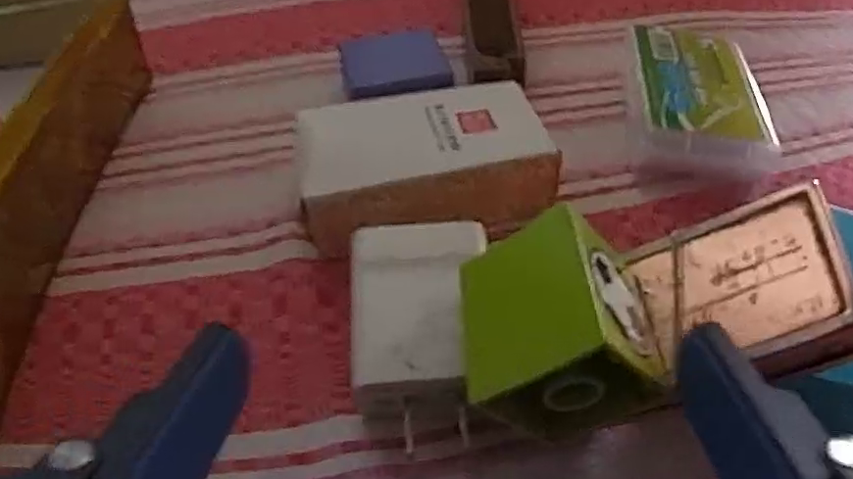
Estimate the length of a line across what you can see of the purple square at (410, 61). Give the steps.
True size ≈ 4.1 cm
Opposite edges: (341, 70), (448, 57)
Apparent size = sqrt((448 - 341)^2 + (70 - 57)^2) = 108 px
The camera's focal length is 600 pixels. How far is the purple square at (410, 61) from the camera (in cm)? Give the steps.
Distance = focal length * true size / apparent size = 600 * 4.1 / 108 = 22.8 cm
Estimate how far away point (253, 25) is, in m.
0.286
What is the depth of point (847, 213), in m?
0.154
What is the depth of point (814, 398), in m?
0.119
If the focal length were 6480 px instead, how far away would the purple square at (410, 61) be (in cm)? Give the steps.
Distance = focal length * true size / apparent size = 6480 * 4.1 / 108 = 246.0 cm
